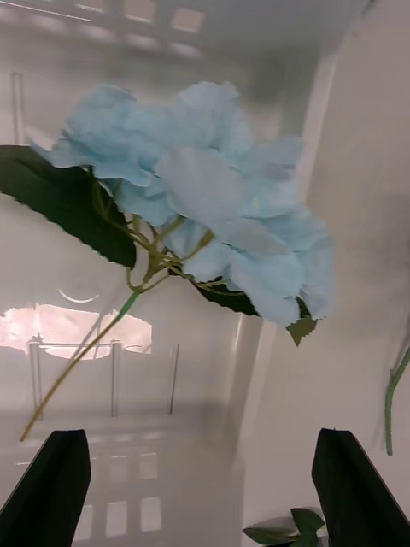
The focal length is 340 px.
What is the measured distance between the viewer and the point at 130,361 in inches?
10.89

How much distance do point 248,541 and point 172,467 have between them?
9.07 inches

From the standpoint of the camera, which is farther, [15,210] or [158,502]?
[158,502]

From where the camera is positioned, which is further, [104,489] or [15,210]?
[104,489]

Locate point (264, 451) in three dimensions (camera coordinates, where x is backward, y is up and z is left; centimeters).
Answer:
(-36.2, -19.4, -6.7)

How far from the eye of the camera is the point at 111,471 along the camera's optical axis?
0.279m

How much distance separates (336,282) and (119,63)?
237 mm

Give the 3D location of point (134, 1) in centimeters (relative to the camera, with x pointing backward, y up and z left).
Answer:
(-16.1, 13.2, 3.3)

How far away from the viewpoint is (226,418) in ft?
1.026

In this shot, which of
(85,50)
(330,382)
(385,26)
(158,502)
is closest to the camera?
(85,50)

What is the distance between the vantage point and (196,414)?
0.314m

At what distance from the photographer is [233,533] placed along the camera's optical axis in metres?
0.250

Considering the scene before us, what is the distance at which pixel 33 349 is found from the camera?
0.254 metres

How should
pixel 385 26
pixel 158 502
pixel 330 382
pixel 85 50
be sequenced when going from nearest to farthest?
pixel 85 50 → pixel 385 26 → pixel 158 502 → pixel 330 382

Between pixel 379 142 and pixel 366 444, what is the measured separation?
33.8cm

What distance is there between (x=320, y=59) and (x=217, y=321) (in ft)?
0.644

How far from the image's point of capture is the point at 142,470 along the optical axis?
0.284m

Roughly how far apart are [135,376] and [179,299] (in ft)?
0.258

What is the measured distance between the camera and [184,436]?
0.311 meters

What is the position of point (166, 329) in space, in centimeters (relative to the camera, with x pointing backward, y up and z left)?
(-27.4, -4.5, 2.9)

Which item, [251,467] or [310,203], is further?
[251,467]

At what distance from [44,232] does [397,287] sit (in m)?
0.306

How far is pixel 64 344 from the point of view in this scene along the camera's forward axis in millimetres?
258
